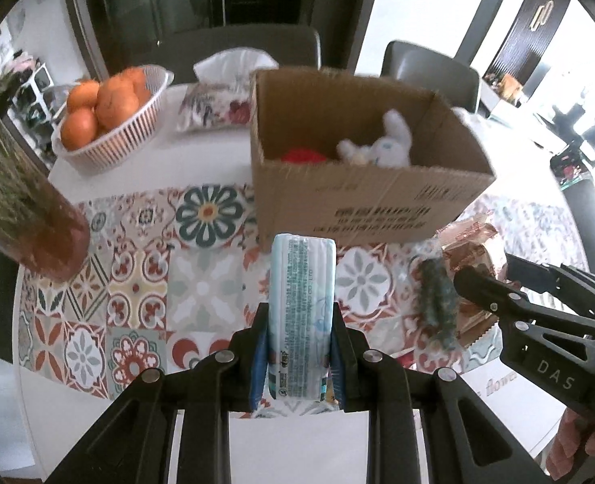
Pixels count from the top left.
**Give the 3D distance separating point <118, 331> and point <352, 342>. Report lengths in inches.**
Around 12 in, point to point.

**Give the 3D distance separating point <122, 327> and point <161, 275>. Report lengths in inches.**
Around 3 in, point to point.

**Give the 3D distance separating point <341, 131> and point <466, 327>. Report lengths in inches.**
Around 11 in, point to point.

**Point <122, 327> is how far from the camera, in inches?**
It's about 9 in away.

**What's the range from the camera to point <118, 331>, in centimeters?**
Depth: 23 cm.

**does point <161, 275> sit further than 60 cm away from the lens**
nope

